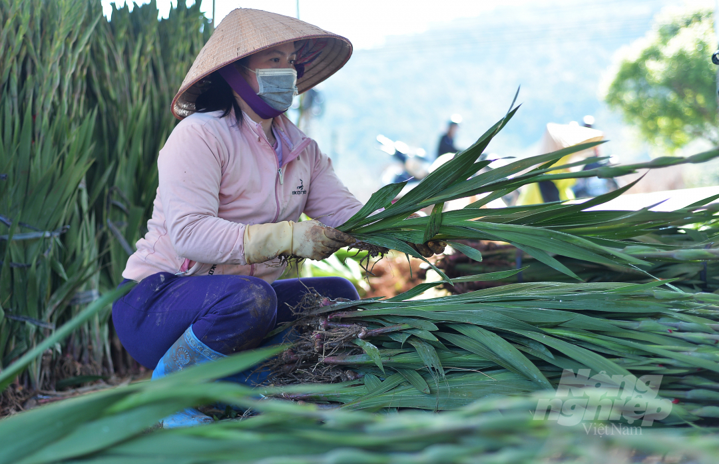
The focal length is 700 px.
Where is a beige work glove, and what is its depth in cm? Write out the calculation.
Location: (292, 240)
Edge pixels: (244, 243), (353, 239)
Apparent span = sqrt((353 - 244)^2 + (243 - 239)^2) = 109 px
Physical span ≈ 23.4 cm
Depth = focal length * physical span / apparent span = 700 * 23.4 / 109 = 150.3 cm
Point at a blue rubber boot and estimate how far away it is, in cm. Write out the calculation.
Location: (179, 363)
Edge pixels: (180, 427), (190, 325)
Apparent span = sqrt((190 - 180)^2 + (427 - 325)^2) = 102 px
Physical span ≈ 22.3 cm
Depth = focal length * physical span / apparent span = 700 * 22.3 / 102 = 153.0 cm
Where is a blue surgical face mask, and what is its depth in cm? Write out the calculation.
Location: (277, 86)
Edge pixels: (267, 69), (288, 107)
Apparent span = sqrt((288 - 267)^2 + (107 - 69)^2) = 43 px
Physical span ≈ 10.6 cm
Depth = focal length * physical span / apparent span = 700 * 10.6 / 43 = 172.6 cm
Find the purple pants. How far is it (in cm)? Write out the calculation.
Location: (209, 311)
Edge pixels: (114, 324), (356, 290)
Apparent span = sqrt((356 - 114)^2 + (324 - 290)^2) = 244 px
Physical span ≈ 54.7 cm
Depth = focal length * physical span / apparent span = 700 * 54.7 / 244 = 156.9 cm
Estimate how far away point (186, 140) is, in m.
1.595
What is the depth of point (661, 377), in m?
1.207
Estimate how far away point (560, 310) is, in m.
1.314
